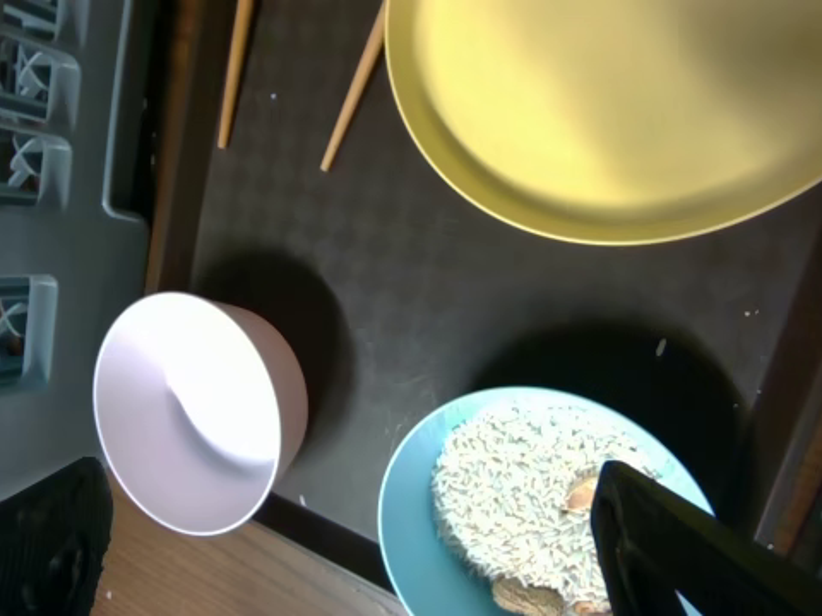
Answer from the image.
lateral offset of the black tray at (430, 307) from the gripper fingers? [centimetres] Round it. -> Probably 4 centimetres right.
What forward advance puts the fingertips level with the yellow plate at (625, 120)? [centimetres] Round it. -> It's 15 centimetres.
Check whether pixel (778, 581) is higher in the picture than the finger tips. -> No.
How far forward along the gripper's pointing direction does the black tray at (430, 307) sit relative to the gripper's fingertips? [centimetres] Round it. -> Close to 16 centimetres.
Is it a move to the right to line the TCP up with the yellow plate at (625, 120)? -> Yes.
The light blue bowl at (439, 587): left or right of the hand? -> Right!
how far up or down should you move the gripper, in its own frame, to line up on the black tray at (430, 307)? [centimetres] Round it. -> The up/down offset of the black tray at (430, 307) from the tool axis, in the tool frame, is 4 centimetres down.
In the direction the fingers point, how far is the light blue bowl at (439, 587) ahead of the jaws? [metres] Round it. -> About 0.09 metres, forward only.
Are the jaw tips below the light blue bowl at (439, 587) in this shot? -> No.
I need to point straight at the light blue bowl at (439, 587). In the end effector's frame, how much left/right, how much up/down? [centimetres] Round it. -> It's 4 centimetres right and 13 centimetres down in the gripper's frame.
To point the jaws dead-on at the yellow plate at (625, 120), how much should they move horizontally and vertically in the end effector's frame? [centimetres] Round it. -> To center the yellow plate at (625, 120) on the tool axis, the gripper moves 11 centimetres right and 5 centimetres up.
